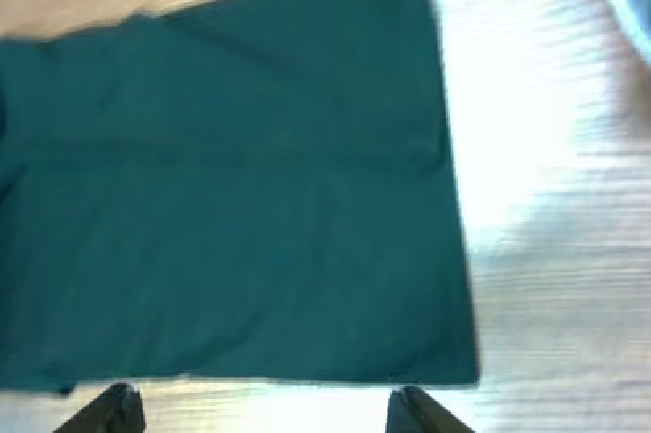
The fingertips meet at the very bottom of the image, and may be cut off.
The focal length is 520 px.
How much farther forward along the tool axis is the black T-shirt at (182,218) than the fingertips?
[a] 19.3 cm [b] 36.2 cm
[b]
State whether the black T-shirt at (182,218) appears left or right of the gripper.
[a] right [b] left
[b]
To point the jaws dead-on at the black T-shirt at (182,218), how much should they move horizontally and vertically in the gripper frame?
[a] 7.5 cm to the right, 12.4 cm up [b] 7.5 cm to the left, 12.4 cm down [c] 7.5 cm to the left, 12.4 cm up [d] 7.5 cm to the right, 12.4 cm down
[b]
